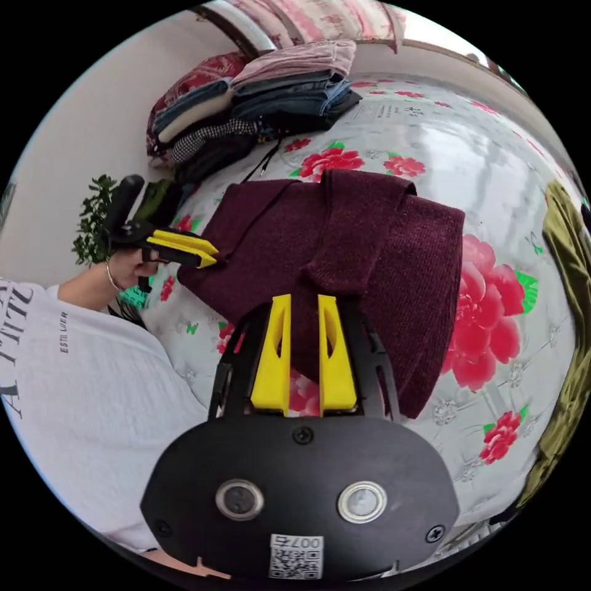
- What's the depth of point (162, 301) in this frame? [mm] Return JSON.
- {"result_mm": 616}
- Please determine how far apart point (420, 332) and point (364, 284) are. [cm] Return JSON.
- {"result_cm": 12.1}
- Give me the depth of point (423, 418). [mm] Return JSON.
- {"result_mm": 198}
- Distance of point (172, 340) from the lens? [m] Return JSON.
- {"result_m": 0.510}
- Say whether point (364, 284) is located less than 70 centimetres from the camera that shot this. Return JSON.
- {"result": true}
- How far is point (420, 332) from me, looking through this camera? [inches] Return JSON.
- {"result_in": 8.7}
